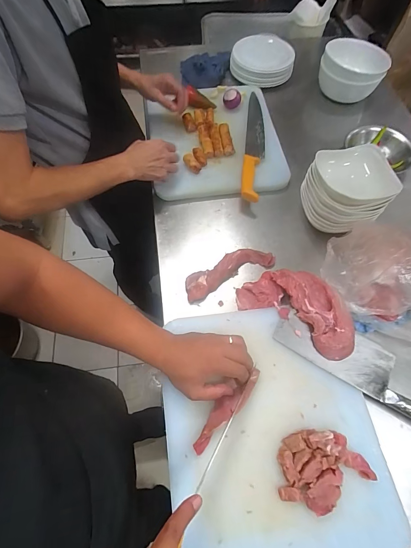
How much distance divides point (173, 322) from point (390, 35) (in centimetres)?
164.3

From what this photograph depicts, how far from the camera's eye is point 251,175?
71.1 cm

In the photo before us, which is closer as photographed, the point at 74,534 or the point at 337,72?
the point at 74,534

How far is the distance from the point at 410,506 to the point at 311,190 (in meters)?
0.591

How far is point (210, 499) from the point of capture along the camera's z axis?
439 mm

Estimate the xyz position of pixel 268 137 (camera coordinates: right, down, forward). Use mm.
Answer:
(167, -361, 768)

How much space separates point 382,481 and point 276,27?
1527 mm

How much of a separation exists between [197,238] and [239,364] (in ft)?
1.058

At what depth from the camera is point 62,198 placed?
1.642ft

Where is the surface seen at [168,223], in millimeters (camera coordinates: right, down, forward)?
(-88, -120, 691)

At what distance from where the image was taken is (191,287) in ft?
1.993

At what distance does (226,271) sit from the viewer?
0.614 metres

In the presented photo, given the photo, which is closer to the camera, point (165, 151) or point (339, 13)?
point (165, 151)

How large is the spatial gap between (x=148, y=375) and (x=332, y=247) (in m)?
1.062

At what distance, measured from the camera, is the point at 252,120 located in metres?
0.797

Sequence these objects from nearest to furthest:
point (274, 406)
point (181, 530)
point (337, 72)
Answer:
1. point (181, 530)
2. point (274, 406)
3. point (337, 72)

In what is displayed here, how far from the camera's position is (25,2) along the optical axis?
381 mm

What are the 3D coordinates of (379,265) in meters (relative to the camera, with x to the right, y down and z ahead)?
(0.315, -0.016, 0.526)

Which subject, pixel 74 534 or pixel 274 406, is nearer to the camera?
pixel 74 534

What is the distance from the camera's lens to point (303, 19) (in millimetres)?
1043

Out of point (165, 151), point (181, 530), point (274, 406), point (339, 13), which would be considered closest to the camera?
point (181, 530)

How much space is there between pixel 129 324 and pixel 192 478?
25.3 centimetres

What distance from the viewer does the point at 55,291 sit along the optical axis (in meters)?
0.366
